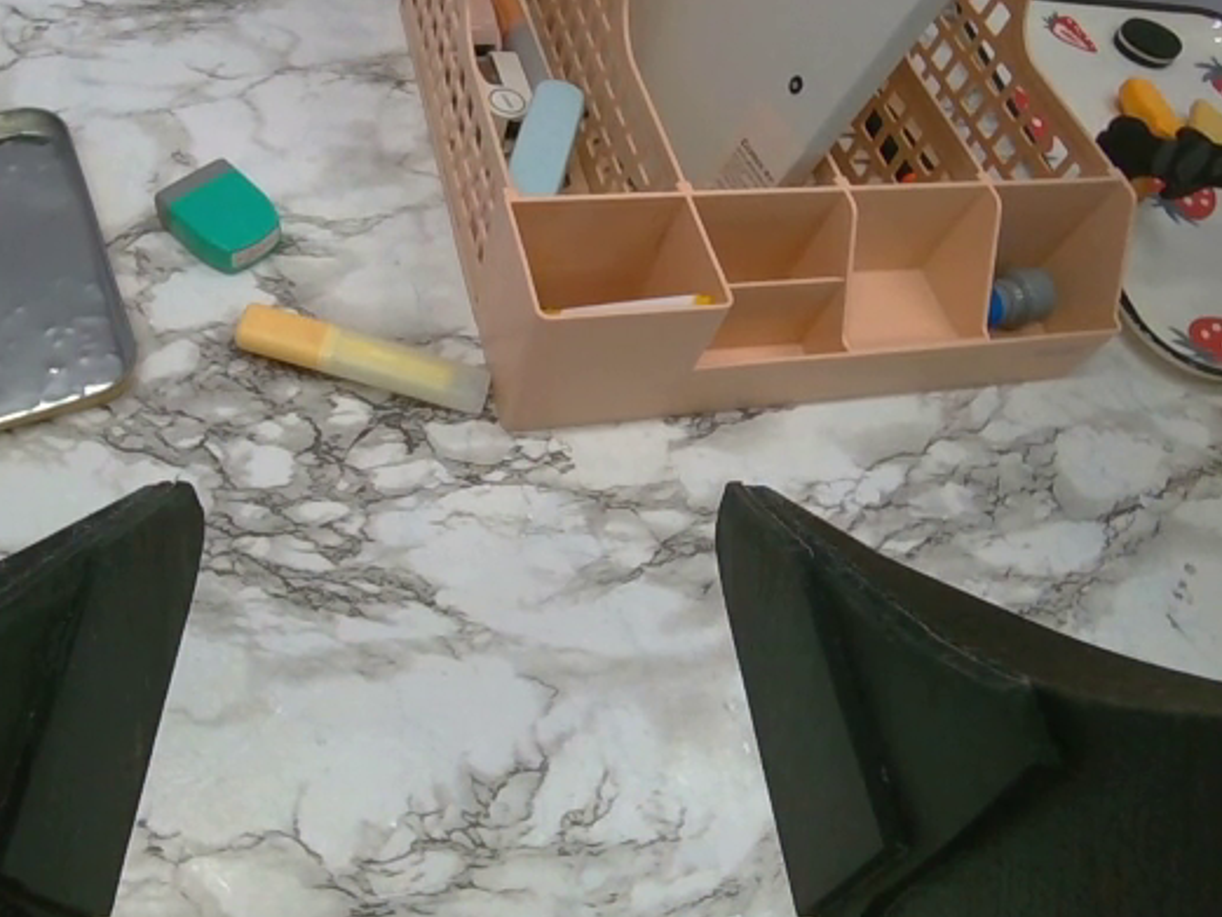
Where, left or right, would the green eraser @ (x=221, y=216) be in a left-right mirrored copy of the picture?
right
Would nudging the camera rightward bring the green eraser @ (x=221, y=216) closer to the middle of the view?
no
